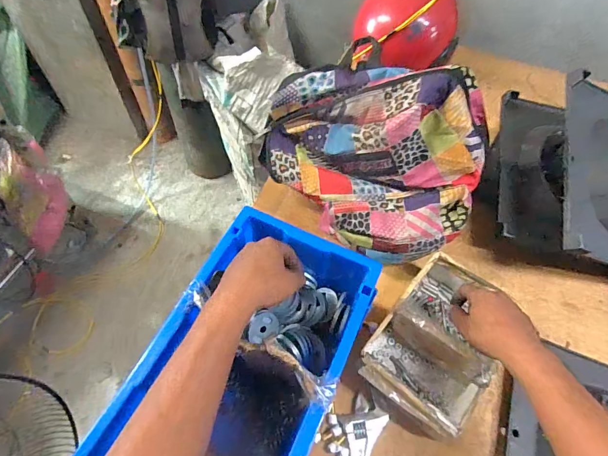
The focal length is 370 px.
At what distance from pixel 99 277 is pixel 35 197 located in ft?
1.379

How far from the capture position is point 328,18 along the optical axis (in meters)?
1.160

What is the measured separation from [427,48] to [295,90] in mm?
423

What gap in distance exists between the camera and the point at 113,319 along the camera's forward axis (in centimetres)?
148.4

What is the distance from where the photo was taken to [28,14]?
4.510ft

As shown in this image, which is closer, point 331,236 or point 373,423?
point 373,423

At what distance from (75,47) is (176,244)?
2.931ft

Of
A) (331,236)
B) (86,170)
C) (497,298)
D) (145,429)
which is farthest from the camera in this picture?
(86,170)

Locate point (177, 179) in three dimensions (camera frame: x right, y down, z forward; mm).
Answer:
(-619, -244, 1800)

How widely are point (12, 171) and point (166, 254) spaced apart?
0.629m

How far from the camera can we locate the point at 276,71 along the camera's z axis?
1.068 m

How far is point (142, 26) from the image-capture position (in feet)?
3.222

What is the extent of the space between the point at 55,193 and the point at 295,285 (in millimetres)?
1120

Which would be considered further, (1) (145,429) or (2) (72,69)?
(2) (72,69)

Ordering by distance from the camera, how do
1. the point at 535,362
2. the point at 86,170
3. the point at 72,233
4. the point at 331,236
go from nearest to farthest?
the point at 535,362
the point at 331,236
the point at 72,233
the point at 86,170

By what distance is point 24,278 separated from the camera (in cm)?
135.1

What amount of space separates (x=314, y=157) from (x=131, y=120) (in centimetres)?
140.4

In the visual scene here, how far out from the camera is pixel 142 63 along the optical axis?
135.5 centimetres

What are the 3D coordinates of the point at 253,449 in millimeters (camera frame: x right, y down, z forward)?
(-66, 289, 500)

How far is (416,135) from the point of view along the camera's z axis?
1.761ft

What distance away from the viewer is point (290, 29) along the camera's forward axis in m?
1.197

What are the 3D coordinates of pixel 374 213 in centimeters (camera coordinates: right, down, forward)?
(11.2, -2.5, 58.9)

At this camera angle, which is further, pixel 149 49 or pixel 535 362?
pixel 149 49
